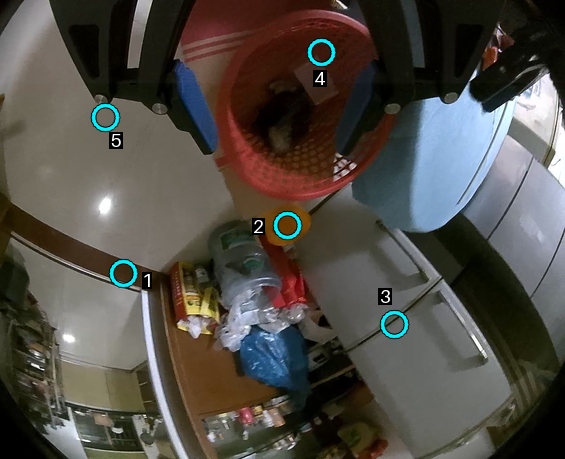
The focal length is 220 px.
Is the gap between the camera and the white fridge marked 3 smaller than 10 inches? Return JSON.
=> {"result": false}
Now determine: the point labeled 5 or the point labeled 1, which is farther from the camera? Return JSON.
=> {"result": "point labeled 1"}
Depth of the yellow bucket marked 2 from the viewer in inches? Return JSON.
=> {"result_in": 35.6}
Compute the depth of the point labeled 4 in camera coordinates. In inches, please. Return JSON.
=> {"result_in": 9.3}
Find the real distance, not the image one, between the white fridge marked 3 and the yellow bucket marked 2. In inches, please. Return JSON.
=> {"result_in": 24.2}
